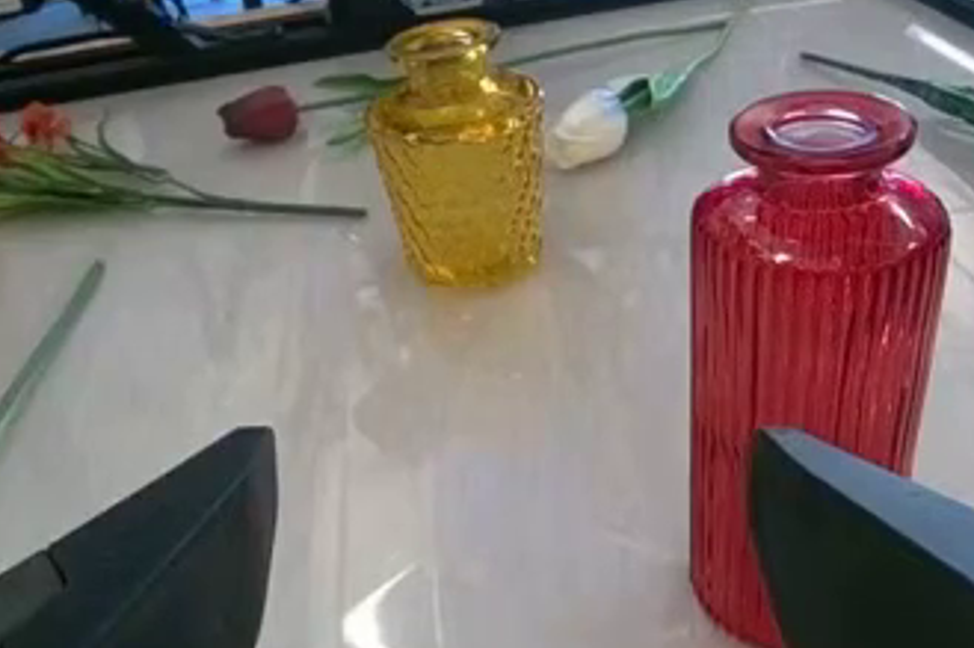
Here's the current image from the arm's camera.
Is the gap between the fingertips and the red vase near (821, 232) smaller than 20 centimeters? yes
